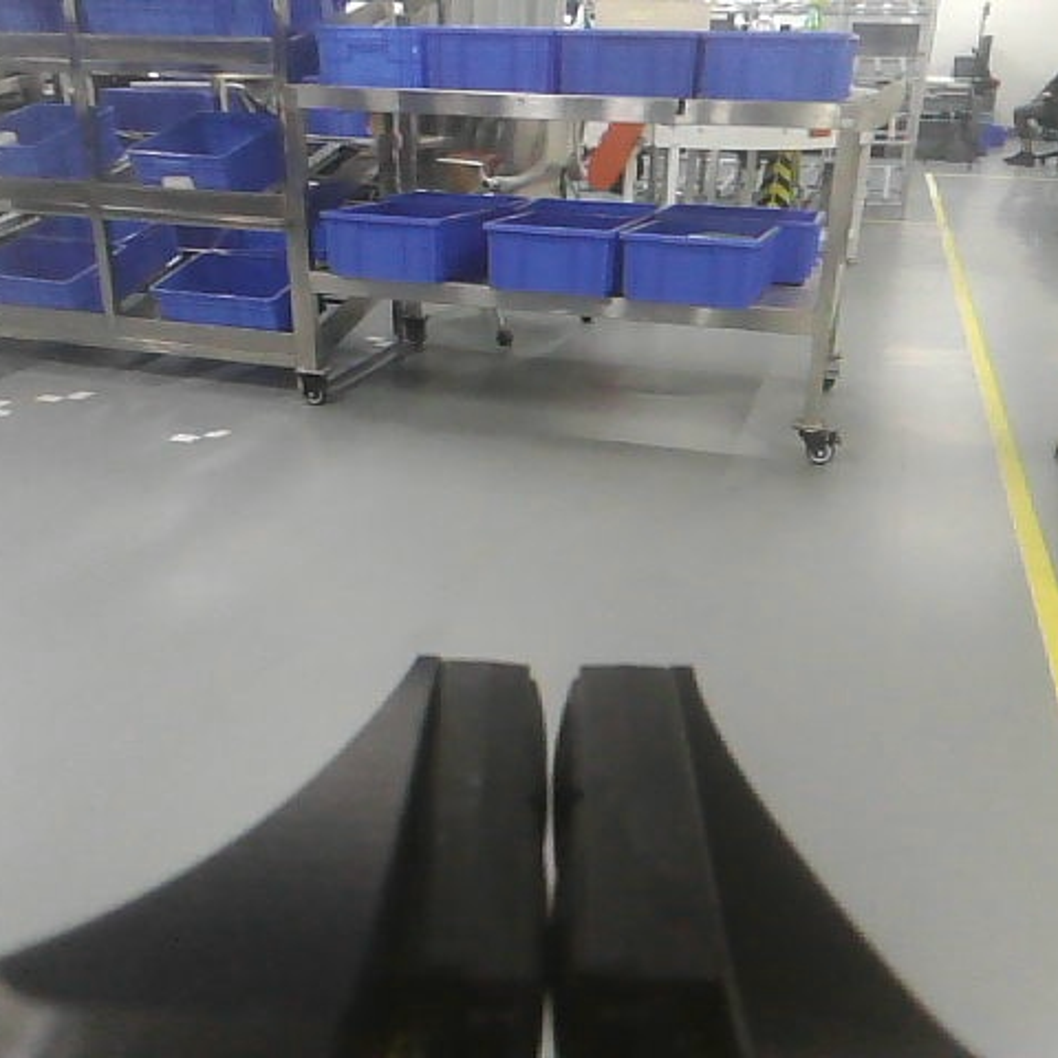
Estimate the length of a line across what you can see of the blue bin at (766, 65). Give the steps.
True size ≈ 33.9 cm
Edges: (702, 65), (852, 67)
Size in the image = √((852 - 702)² + (67 - 65)²) = 150 px
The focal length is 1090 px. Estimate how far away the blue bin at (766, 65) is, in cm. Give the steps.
Distance from the camera = focal length · true size / size in the image = 1090 · 33.9 / 150 = 246.3 cm
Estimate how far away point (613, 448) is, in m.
2.83
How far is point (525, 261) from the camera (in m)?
2.75
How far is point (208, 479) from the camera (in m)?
2.60
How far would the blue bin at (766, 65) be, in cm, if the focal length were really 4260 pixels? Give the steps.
Distance from the camera = focal length · true size / size in the image = 4260 · 33.9 / 150 = 962.8 cm
